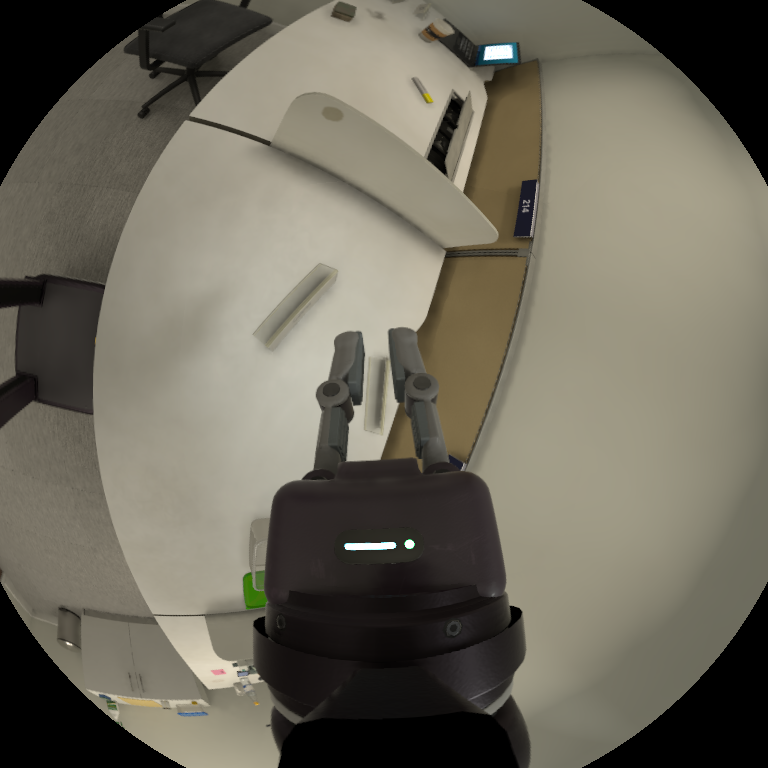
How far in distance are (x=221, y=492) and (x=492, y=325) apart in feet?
2.47

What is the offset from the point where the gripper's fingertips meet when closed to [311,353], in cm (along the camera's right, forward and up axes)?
(-15.1, 41.8, 5.2)

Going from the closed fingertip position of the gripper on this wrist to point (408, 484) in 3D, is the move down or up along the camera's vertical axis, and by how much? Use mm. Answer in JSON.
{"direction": "down", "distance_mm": 36}

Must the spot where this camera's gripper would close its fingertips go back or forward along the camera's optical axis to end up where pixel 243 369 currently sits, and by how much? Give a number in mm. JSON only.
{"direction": "forward", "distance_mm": 338}

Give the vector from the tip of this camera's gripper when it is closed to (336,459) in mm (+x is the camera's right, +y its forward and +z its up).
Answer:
(-12, -38, -37)

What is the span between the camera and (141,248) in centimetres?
26.5

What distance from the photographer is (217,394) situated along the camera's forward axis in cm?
43.6

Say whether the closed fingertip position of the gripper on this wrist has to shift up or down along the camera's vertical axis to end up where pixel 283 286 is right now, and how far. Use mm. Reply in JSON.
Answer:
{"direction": "up", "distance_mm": 178}

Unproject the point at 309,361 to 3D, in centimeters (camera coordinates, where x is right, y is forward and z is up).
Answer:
(-15.9, 54.0, 4.8)

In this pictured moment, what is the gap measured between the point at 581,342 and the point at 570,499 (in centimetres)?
33.6

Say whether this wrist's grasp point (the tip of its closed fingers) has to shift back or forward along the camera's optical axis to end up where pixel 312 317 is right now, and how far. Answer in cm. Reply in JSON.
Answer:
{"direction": "forward", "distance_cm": 39.5}

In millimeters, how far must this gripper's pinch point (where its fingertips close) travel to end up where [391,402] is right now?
605

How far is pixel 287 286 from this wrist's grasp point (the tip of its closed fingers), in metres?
0.43

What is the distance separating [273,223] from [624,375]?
0.75m

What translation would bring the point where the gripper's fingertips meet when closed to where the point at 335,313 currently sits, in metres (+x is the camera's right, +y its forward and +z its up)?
(-0.102, 0.424, 0.140)

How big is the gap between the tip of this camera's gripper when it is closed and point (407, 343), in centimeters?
1.6

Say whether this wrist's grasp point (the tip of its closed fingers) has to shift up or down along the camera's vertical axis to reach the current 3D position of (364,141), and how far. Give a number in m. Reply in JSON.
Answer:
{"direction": "up", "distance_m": 0.398}

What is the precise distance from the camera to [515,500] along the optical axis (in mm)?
505

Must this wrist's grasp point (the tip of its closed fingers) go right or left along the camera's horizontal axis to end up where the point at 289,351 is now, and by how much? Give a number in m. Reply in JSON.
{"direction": "left", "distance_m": 0.190}

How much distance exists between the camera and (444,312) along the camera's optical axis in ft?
2.30
